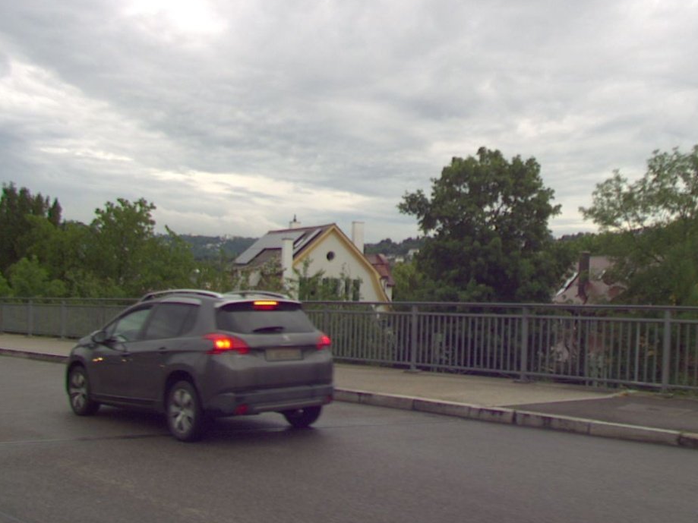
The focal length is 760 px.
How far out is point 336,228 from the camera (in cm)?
4782

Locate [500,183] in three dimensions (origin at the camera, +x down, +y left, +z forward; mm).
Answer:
(-3259, -6539, 32000)

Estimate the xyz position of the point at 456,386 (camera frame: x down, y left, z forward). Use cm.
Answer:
(180, -160, 1106)

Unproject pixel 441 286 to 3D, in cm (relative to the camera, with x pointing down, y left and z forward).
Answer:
(104, -401, 3204)

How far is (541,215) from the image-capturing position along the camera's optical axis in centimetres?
3265

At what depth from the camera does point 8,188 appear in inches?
1503

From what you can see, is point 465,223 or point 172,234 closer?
point 465,223

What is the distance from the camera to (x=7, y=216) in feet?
124

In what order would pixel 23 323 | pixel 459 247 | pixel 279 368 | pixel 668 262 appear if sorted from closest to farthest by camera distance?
pixel 279 368 → pixel 23 323 → pixel 459 247 → pixel 668 262

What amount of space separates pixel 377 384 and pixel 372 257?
1936 inches

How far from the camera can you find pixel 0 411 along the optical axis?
10.3 metres

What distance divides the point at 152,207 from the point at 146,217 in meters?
0.71

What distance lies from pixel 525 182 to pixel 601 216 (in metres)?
6.19

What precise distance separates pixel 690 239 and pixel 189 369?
3253 centimetres

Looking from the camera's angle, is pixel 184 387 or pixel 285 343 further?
pixel 184 387

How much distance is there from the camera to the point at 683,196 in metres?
34.9

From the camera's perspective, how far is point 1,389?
12526 millimetres

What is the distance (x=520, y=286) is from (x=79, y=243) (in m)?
20.3

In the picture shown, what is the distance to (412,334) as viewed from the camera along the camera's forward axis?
13046 mm

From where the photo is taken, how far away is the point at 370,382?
24.2ft

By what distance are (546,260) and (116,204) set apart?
20661 millimetres

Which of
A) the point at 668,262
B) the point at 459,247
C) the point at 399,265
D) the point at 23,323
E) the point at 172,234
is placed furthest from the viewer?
the point at 399,265

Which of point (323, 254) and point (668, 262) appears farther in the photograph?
point (323, 254)
